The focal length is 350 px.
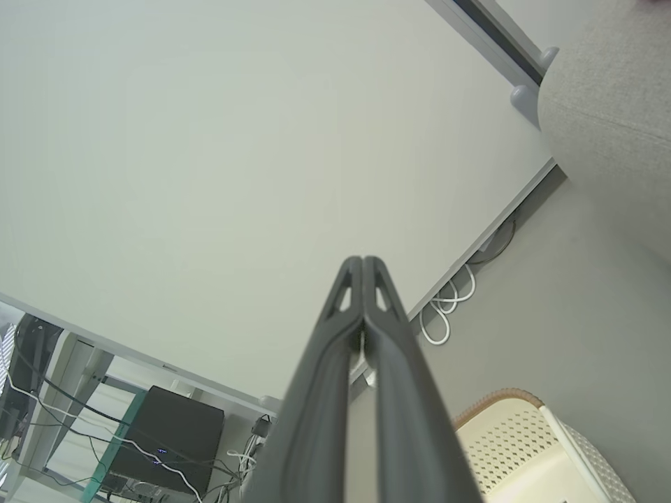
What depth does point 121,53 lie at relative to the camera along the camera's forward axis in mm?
557

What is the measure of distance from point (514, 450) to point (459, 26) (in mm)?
658

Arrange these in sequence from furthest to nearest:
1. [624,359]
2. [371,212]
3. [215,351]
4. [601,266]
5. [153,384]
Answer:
[153,384]
[215,351]
[371,212]
[601,266]
[624,359]

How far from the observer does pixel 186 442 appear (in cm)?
179.9

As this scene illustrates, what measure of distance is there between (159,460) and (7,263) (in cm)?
111.6

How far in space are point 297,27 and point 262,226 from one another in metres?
0.35

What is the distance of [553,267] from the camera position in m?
0.62

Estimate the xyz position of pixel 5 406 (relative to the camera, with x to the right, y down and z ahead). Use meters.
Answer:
(-0.849, 0.399, 0.921)

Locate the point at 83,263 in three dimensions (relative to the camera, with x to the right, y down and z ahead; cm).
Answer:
(-51.1, 2.4, 73.8)

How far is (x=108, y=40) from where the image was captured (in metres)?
0.55

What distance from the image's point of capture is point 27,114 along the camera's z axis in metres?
0.60

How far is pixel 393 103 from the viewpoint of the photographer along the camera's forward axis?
0.60m

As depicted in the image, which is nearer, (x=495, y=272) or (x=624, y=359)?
(x=624, y=359)

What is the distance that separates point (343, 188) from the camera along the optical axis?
669 mm

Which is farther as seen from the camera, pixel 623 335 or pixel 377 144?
pixel 377 144

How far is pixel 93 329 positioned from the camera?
2.708 ft

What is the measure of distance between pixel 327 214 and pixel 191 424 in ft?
5.76

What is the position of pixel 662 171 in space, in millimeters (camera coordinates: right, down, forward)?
(216, -53, 206)

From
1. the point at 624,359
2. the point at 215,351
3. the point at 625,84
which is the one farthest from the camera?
the point at 215,351

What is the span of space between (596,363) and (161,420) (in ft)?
6.54

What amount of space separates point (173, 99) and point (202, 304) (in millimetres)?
423

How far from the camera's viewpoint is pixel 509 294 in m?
0.68
